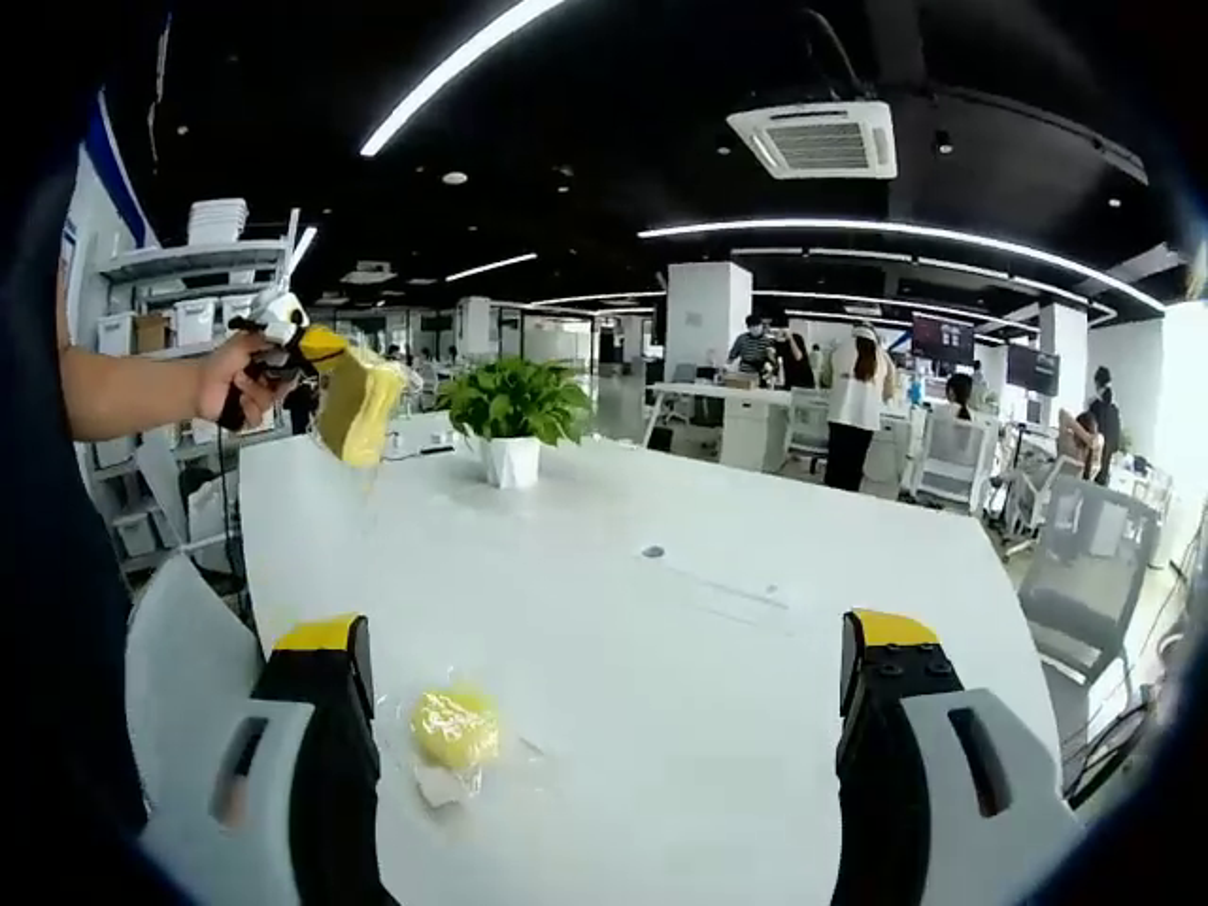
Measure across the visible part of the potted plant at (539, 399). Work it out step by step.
Physical span ≈ 25.9 cm
Opposite edges: (480, 440), (572, 377)
Span in the image = √((572 - 480)² + (440 - 377)²) = 112 px
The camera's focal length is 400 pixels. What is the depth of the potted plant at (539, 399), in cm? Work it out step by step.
Depth = focal length · physical span / span in the image = 400 · 25.9 / 112 = 92.5 cm
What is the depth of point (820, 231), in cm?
373.1
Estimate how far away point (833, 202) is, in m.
2.782
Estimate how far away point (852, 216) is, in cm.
285.6
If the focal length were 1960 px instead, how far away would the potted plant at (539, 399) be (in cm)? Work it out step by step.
Depth = focal length · physical span / span in the image = 1960 · 25.9 / 112 = 453.2 cm
